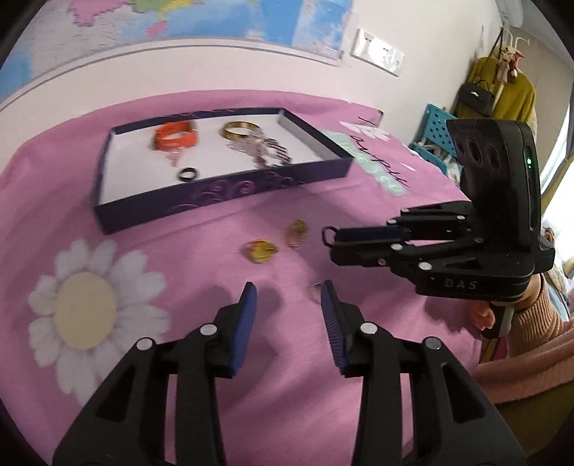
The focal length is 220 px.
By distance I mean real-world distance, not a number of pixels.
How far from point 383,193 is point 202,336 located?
28.8 centimetres

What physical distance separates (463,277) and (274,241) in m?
0.14

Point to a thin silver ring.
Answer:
(316, 286)

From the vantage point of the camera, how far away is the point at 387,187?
301 millimetres

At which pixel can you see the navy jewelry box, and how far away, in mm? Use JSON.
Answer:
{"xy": [211, 191], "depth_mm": 186}

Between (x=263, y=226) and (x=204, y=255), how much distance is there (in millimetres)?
59

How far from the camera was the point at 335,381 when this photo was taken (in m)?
0.11

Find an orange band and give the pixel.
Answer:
(176, 138)

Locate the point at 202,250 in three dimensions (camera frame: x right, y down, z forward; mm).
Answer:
(-67, 15, 162)

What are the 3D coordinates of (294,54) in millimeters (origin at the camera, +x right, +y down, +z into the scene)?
(13, -384, 366)

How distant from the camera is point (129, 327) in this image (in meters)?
0.10

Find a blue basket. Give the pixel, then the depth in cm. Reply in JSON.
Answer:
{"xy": [434, 129], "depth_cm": 76.7}

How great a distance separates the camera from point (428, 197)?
31.9 centimetres

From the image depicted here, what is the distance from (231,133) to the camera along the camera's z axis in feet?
0.93

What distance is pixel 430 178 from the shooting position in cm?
38.5

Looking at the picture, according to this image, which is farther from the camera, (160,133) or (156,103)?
(156,103)

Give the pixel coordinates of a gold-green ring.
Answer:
(295, 233)

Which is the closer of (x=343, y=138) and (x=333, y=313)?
(x=333, y=313)

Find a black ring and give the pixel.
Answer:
(187, 175)

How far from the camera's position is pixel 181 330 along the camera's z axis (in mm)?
116

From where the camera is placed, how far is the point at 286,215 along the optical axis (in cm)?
21.0

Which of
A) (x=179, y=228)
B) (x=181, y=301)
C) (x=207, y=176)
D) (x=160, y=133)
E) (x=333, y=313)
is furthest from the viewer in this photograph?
(x=160, y=133)

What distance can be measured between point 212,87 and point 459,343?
0.53m
